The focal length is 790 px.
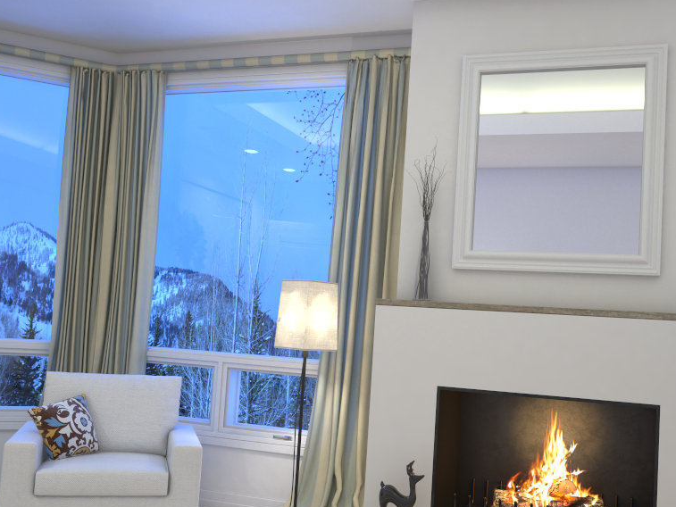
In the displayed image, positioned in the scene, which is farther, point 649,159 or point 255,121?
point 255,121

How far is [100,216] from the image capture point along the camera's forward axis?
453 cm

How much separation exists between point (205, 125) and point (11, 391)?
1.80 meters

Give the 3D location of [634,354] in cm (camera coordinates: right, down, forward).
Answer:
(115, 39, 302)

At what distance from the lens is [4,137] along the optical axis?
14.6ft

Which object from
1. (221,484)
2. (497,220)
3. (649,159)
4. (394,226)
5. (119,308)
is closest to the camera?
(649,159)

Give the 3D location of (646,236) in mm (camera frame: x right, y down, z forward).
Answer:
(1229, -66, 3113)

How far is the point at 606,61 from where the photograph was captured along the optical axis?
3240mm

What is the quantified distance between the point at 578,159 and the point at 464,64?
0.65 m

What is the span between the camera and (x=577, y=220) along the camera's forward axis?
10.6ft

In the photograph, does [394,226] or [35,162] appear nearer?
[394,226]

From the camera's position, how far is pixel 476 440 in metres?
3.65

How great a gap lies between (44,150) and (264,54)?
1371 millimetres

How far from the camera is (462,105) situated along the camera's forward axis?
3.45m

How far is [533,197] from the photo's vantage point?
3315mm

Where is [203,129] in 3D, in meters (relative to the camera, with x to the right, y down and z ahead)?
(-0.76, -0.70, 4.49)

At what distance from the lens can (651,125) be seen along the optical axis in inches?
124

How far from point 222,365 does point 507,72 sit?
2.09m

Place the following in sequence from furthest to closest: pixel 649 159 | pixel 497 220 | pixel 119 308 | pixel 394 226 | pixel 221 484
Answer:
pixel 119 308 > pixel 221 484 > pixel 394 226 > pixel 497 220 > pixel 649 159

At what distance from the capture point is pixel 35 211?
449 centimetres

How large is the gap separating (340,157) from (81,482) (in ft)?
6.38

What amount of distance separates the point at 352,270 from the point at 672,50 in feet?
5.75

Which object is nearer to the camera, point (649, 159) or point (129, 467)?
point (649, 159)
